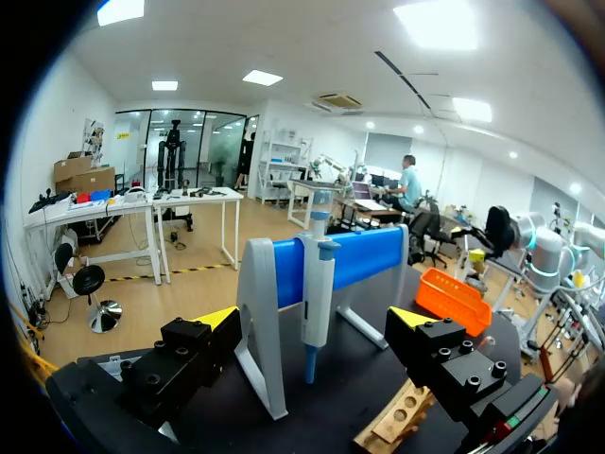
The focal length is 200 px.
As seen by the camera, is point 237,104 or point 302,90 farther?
point 237,104

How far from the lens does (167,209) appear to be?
2.404 meters

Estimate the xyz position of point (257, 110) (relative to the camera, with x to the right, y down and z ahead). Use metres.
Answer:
(-1.410, -3.252, 4.278)

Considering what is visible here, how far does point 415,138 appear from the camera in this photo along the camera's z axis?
460.4 cm

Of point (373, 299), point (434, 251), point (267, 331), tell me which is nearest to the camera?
point (267, 331)

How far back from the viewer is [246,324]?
0.260 m

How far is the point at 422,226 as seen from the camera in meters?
1.796

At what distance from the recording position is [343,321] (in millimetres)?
470

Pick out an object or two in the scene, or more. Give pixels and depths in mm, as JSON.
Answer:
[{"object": "blue-barred grey stand", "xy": [266, 323], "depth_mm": 180}, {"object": "white pipette", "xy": [314, 294], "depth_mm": 191}]

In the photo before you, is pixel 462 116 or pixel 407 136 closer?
pixel 462 116

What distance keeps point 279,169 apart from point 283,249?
4673mm

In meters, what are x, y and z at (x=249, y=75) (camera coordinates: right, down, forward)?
(-1.076, -2.741, 2.455)

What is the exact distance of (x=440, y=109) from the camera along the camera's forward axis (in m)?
2.406

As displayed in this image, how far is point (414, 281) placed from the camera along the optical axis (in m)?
0.708

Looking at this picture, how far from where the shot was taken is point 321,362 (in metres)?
0.344

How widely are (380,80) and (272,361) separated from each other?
3364 millimetres

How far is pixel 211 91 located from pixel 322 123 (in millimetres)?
3061

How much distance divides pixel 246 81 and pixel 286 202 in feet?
9.779
